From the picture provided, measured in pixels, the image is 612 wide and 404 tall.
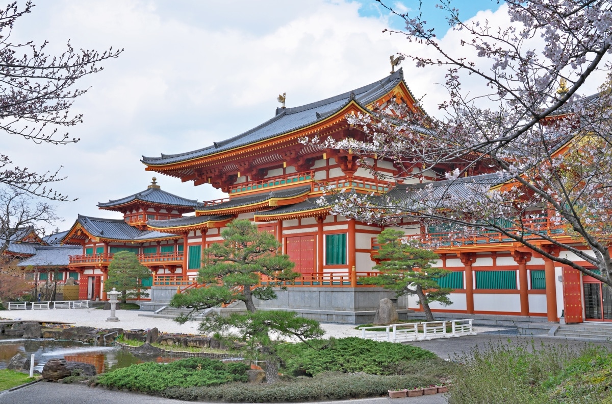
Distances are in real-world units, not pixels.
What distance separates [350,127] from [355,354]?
45.9ft

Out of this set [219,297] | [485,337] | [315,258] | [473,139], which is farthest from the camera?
[315,258]

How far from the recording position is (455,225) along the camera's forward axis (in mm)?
8133

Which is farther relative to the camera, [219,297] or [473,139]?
[219,297]

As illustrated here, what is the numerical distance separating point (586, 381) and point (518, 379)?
92 cm

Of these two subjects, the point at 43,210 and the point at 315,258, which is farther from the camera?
the point at 315,258

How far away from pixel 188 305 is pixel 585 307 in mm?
16007

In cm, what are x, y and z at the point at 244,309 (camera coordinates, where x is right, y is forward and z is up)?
(-308, 2584, -535)

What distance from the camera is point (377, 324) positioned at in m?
20.7

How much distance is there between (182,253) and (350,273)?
19.4 m

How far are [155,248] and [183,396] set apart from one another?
35.8 meters

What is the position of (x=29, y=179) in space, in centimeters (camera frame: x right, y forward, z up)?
(-388, 730, 31)

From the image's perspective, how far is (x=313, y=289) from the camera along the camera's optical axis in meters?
24.0

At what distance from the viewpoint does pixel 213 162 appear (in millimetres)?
30750

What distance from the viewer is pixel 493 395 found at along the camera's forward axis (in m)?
6.43

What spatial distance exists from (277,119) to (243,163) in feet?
24.3

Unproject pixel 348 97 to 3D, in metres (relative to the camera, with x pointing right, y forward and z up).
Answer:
(2.58, 31.94, 6.39)

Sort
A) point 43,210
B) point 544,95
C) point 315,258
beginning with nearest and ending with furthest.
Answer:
point 544,95 < point 43,210 < point 315,258

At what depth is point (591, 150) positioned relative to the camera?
27.7 feet

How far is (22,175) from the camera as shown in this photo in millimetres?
7246

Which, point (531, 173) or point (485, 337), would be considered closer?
point (531, 173)

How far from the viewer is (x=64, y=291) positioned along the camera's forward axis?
45656mm

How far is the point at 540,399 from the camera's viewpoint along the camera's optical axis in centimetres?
617
